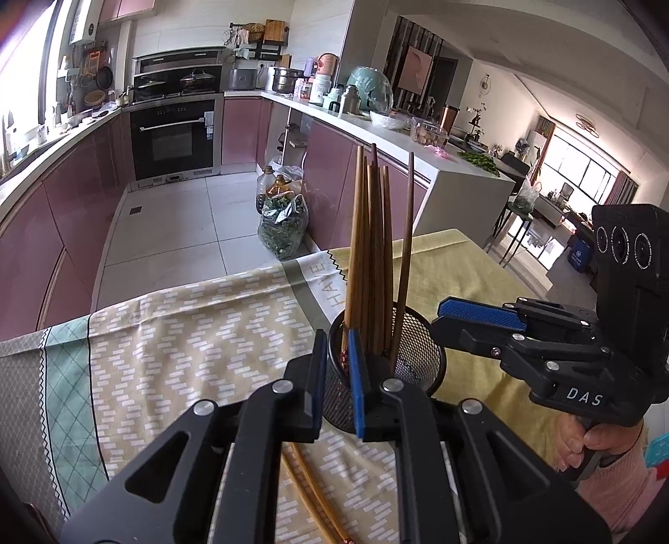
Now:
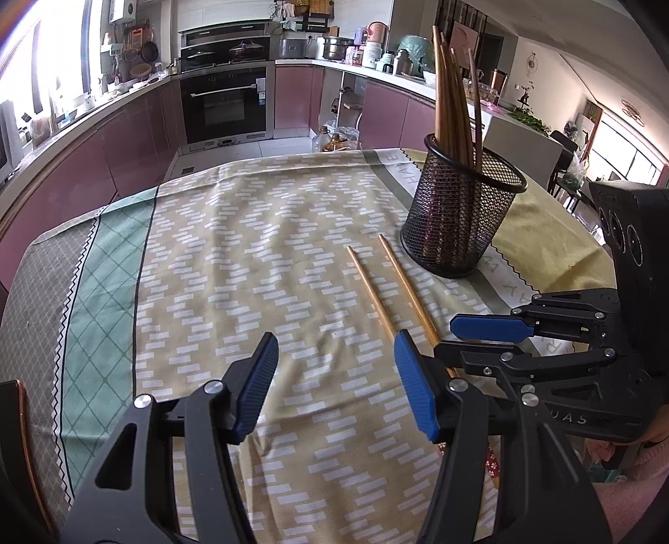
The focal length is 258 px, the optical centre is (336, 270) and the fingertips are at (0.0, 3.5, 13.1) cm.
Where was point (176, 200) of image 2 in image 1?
[106, 343]
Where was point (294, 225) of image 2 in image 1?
[213, 390]
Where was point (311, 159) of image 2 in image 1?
[228, 287]
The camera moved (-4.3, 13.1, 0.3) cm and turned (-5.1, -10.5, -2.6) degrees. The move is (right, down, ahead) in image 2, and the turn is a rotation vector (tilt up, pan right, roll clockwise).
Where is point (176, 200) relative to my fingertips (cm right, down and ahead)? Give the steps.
Match in image 1: (106, 343)
Lens distortion: too large to triangulate
Depth ≈ 24.2 cm
Right of the camera ≈ -18.0 cm
Down from the camera ≈ -7.9 cm
From the fingertips = (right, down, depth) - fingertips = (-18.0, -7.9, 24.2) - (0.0, 3.5, 13.1) = (-18.0, -11.4, 11.1) cm
Between the fingers? no
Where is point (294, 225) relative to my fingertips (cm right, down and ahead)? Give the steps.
Match in image 1: (213, 390)
Lens distortion: too large to triangulate
Depth ≈ 23.1 cm
Right of the camera ≈ -3.9 cm
Down from the camera ≈ -4.1 cm
From the fingertips = (right, down, depth) - fingertips = (-3.9, -4.1, 23.1) - (0.0, 3.5, 13.1) = (-3.9, -7.6, 10.0) cm
Between the fingers? no
